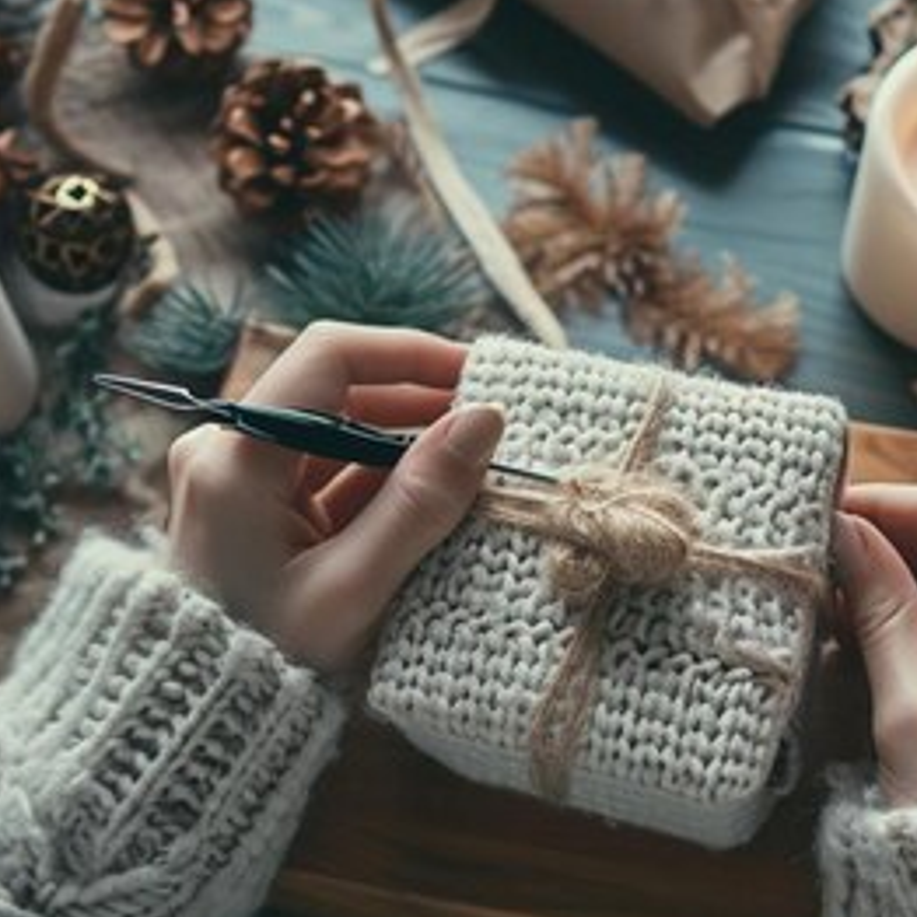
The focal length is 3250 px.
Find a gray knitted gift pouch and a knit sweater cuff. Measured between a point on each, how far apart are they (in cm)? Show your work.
Gray knitted gift pouch: pixel (624, 593), depth ≈ 83.0 cm
Knit sweater cuff: pixel (134, 768), depth ≈ 83.2 cm
Difference across the image ≈ 13.3 cm
Depth difference = 83.2 - 83.0 = 0.2 cm
Total distance = √(difference across the image² + depth difference²) = √(13.3² + 0.2²) = 13.3 cm
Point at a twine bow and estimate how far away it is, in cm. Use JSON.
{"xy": [614, 561], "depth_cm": 82.1}
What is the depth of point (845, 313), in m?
1.028
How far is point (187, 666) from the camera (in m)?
0.833
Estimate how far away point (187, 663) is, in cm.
83.3
